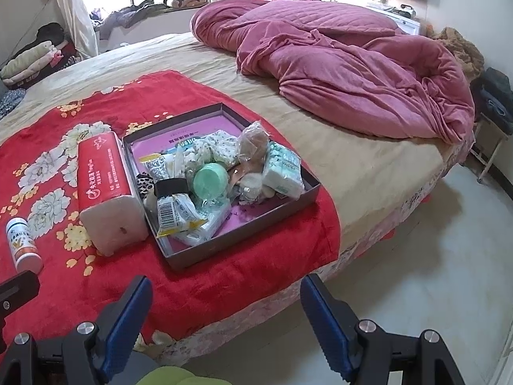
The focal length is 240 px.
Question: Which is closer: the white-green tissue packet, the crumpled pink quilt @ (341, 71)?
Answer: white-green tissue packet

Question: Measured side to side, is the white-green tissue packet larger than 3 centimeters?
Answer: yes

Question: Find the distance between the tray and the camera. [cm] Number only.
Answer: 29.4

